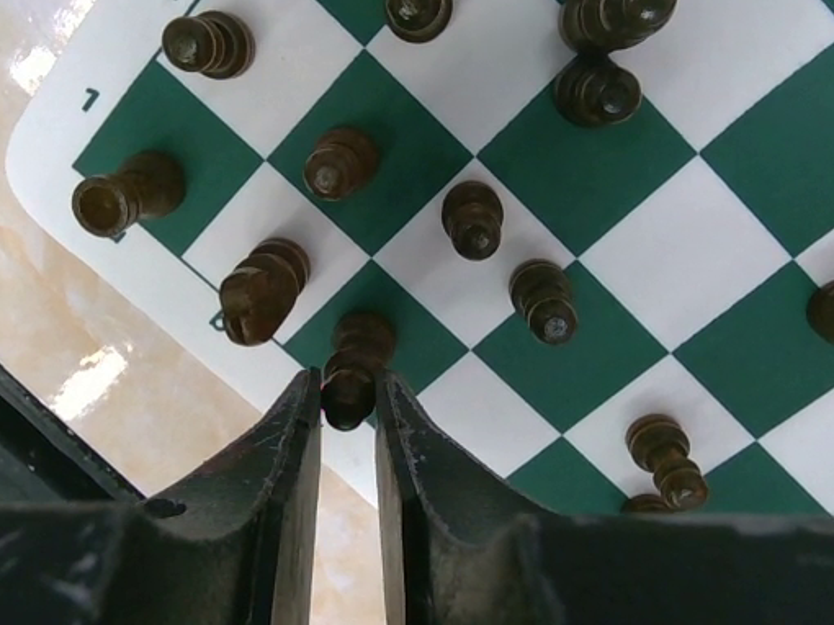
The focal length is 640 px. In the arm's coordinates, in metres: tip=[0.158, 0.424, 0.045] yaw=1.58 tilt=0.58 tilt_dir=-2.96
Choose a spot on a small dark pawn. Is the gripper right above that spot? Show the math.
Small dark pawn: pixel (363, 336)
Where the gripper would land: (350, 383)
Offset right in the image ~ 0.001 m
Offset up in the image ~ 0.004 m
Image right, in the arm's axes = (cos(yaw), sin(yaw)) = (cos(1.58), sin(1.58)) = (-0.009, 1.000)
Image up, in the arm's axes = (-sin(yaw), cos(yaw)) = (-1.000, -0.009)
Move = offset right * image right + offset up * image up = 0.001 * (-0.009, 1.000) + 0.004 * (-1.000, -0.009) = (-0.004, 0.001) m
New position = tip + move = (0.158, 0.424) + (-0.004, 0.001) = (0.154, 0.425) m
Distance to move = sqrt((-0.004)**2 + 0.001**2) = 0.004 m
Lined up (within 0.02 m)? 0.004 < 0.02, so yes
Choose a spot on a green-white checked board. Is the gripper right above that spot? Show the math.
Green-white checked board: pixel (695, 218)
Where the gripper would land: (350, 383)
Offset right in the image ~ 0.081 m
Offset up in the image ~ 0.036 m
Image right, in the arm's axes = (cos(yaw), sin(yaw)) = (cos(1.58), sin(1.58)) = (-0.009, 1.000)
Image up, in the arm's axes = (-sin(yaw), cos(yaw)) = (-1.000, -0.009)
Move = offset right * image right + offset up * image up = 0.081 * (-0.009, 1.000) + 0.036 * (-1.000, -0.009) = (-0.037, 0.081) m
New position = tip + move = (0.158, 0.424) + (-0.037, 0.081) = (0.121, 0.505) m
Distance to move = sqrt((-0.037)**2 + 0.081**2) = 0.089 m
Lined up (within 0.02 m)? 0.089 >= 0.02, so no
